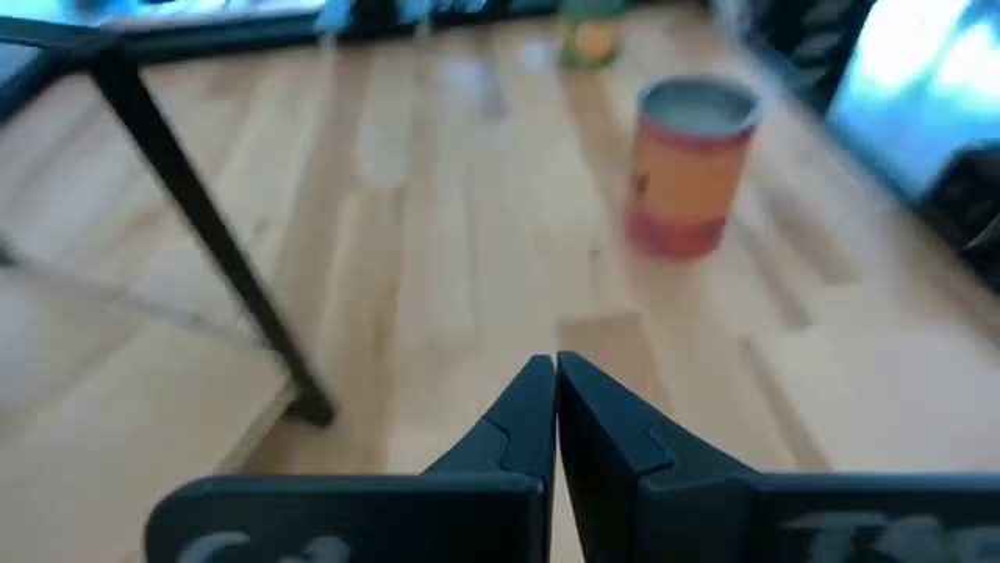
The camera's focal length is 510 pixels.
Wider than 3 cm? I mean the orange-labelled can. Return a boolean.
true

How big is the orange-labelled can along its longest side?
roughly 10.2 cm

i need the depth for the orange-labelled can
roughly 27.3 cm

